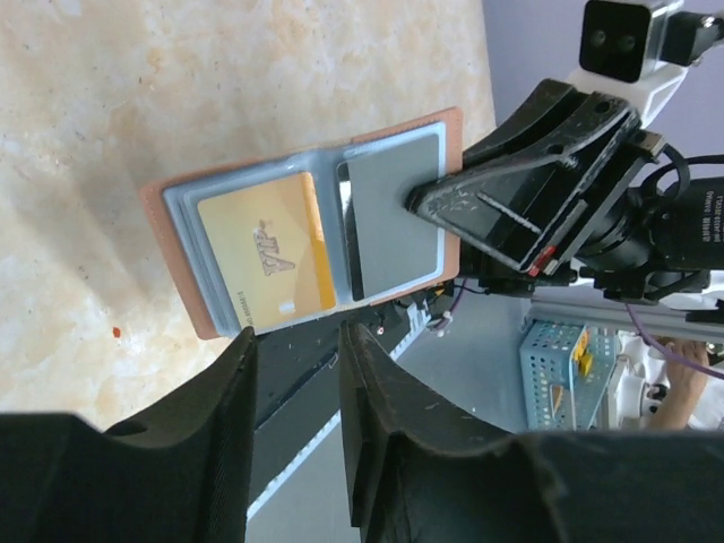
To be level with the gold card at (263, 220), the gripper must still advance 86 millimeters.
The lateral move that lines the hand up with the grey card at (386, 172) is 38 millimeters to the right.
The camera is separated from the grey card at (386, 172) by 235 millimeters.
